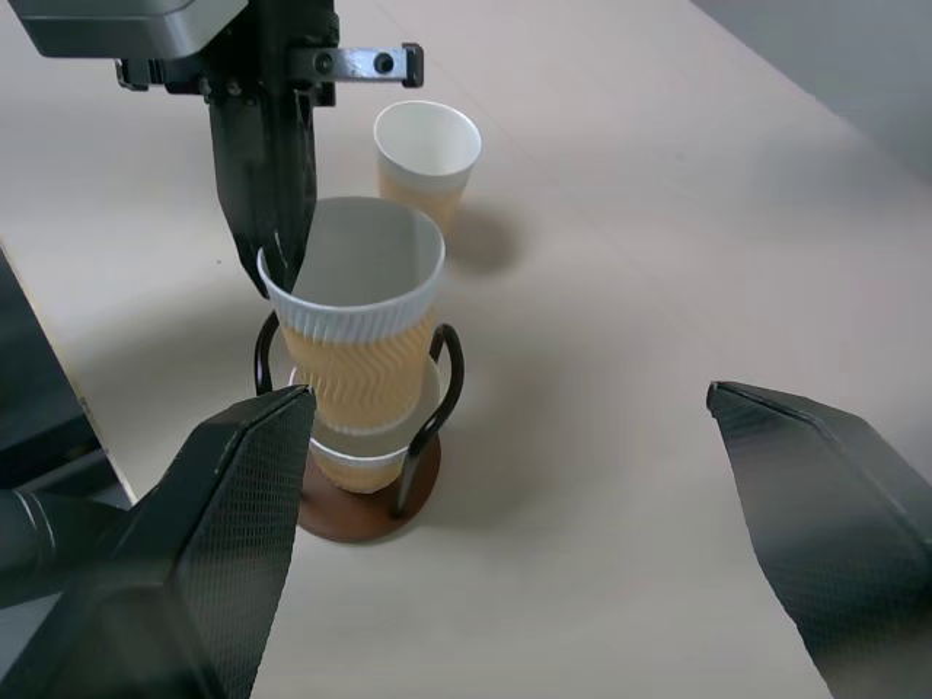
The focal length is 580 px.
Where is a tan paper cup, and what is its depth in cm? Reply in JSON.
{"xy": [357, 321], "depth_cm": 20.2}
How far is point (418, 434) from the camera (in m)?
0.258
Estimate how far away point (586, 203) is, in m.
0.526
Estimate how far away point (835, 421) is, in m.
0.076
